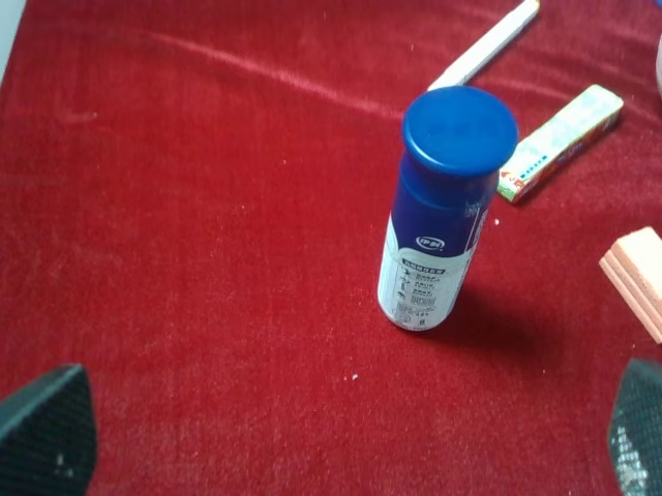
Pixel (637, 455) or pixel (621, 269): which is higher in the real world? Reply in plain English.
The one that's higher is pixel (637, 455).
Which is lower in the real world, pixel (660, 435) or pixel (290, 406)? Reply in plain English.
Of pixel (660, 435) and pixel (290, 406), pixel (290, 406) is lower.
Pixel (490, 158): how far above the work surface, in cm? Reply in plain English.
Pixel (490, 158) is 17.6 cm above the work surface.
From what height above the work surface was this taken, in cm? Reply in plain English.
The camera is 38.5 cm above the work surface.
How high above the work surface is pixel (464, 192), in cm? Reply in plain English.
Relative to the work surface, the height of pixel (464, 192) is 16.0 cm.
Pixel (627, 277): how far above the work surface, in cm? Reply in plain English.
Measured up from the work surface, pixel (627, 277) is at 1.7 cm.
